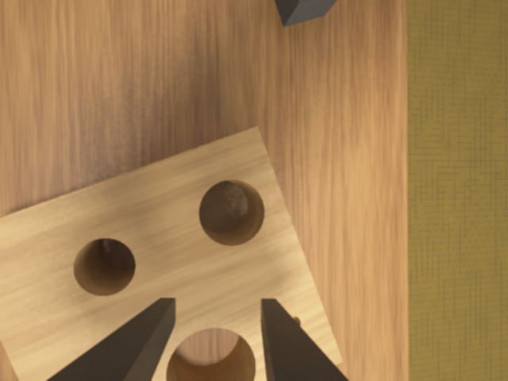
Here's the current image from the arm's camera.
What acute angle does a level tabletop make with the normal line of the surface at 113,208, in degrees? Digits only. 90
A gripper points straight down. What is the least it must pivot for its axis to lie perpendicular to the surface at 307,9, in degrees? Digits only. 90
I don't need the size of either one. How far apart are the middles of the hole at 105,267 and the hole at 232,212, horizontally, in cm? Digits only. 6.6
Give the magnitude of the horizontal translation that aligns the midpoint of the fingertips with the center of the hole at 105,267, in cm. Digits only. 5.4
